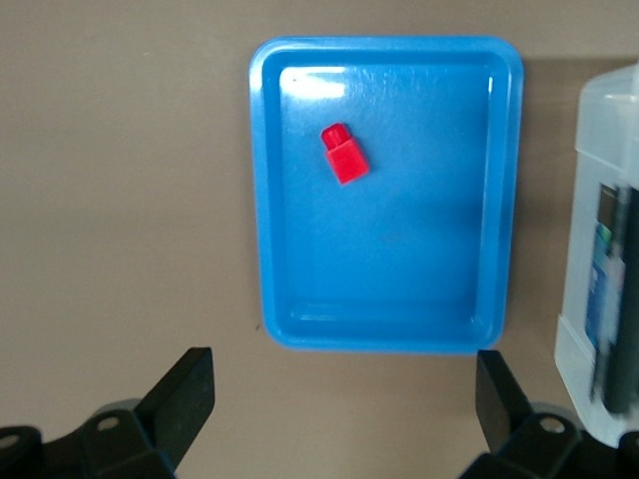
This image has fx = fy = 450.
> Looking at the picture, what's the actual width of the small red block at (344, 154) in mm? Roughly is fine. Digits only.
35
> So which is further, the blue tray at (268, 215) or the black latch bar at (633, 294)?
blue tray
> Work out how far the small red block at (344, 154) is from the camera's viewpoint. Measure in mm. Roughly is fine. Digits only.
448
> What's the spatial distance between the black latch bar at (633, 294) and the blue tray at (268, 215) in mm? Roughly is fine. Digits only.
338
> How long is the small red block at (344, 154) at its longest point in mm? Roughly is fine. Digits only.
59
